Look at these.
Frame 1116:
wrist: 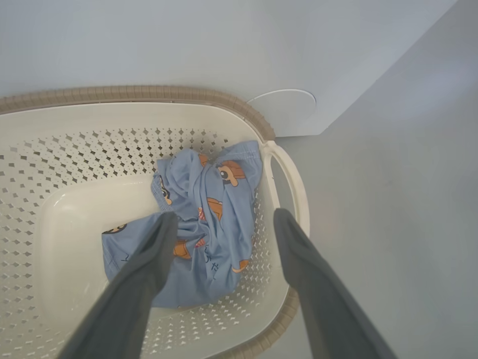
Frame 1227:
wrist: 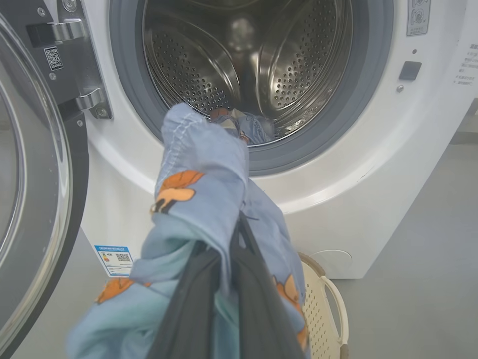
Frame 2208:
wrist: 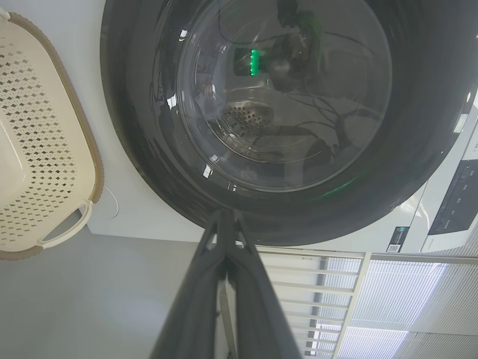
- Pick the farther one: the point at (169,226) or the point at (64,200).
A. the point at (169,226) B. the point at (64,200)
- A. the point at (169,226)
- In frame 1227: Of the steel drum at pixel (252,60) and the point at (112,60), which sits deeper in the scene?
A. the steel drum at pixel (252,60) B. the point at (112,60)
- A. the steel drum at pixel (252,60)
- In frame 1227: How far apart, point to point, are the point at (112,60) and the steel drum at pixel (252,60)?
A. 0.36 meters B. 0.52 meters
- A. 0.36 meters
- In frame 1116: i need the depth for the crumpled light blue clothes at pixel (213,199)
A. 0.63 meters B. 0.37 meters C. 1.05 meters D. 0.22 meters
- D. 0.22 meters
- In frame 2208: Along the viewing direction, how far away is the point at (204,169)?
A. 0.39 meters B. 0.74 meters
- A. 0.39 meters
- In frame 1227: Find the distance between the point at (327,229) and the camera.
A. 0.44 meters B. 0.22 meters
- A. 0.44 meters
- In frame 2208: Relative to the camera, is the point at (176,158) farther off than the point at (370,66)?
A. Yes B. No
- A. Yes
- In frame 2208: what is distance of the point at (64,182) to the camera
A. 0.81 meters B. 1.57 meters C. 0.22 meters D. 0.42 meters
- D. 0.42 meters
